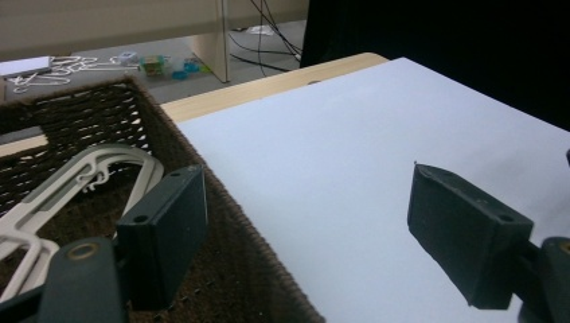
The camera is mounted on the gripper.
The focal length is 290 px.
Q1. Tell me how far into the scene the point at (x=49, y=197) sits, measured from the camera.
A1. Around 23.4 cm.

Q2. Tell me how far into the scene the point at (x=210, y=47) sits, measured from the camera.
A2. Around 182.8 cm.

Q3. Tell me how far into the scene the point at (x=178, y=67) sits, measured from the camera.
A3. Around 191.6 cm.

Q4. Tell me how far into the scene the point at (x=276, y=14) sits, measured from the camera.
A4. Around 171.8 cm.

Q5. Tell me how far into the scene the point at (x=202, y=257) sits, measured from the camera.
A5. Around 27.2 cm.

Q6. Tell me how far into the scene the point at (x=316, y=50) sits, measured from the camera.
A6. Around 153.2 cm.

